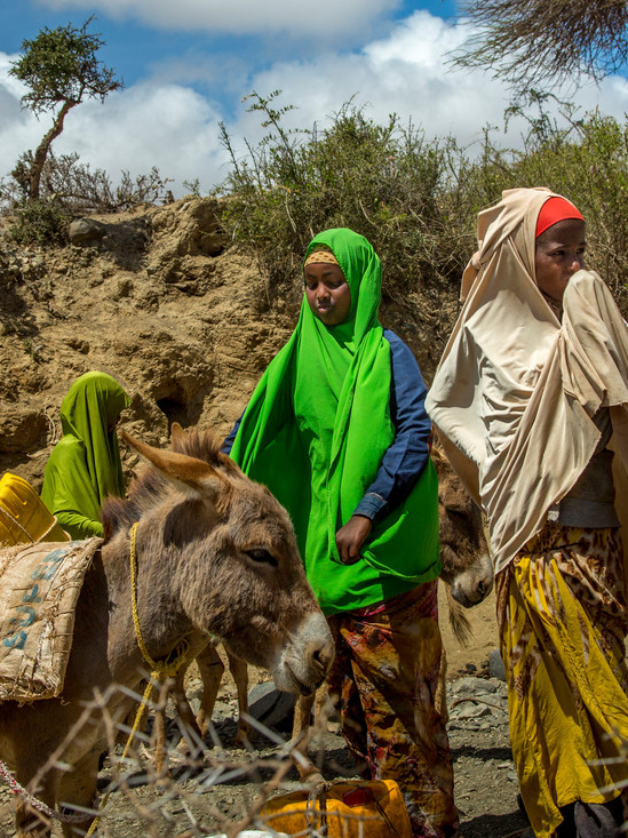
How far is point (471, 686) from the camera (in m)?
6.309
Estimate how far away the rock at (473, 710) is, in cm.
572.7
